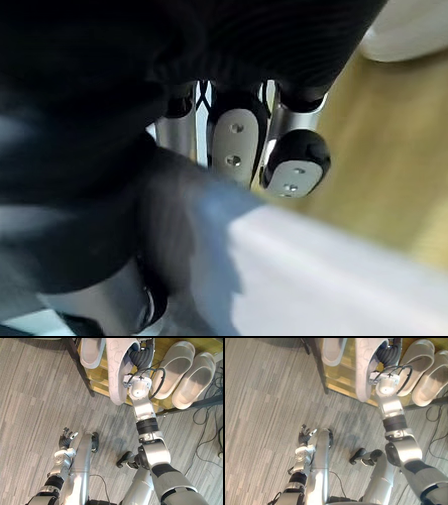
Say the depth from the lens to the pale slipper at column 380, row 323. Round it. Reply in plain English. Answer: 6 centimeters, roughly.
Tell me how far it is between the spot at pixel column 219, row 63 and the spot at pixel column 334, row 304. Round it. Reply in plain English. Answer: Around 6 centimeters.
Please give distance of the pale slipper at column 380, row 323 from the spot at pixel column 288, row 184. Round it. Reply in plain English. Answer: That's roughly 7 centimeters.
